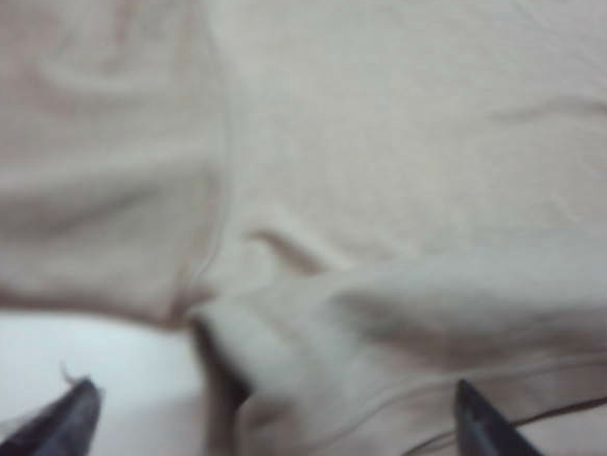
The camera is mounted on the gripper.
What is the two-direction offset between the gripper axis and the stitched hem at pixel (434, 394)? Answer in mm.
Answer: 52 to the right, then 67 down
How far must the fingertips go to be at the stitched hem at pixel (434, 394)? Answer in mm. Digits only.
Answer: 102
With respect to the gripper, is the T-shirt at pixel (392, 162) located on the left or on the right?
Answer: right
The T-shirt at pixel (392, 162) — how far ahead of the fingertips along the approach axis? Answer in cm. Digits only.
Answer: 15.1
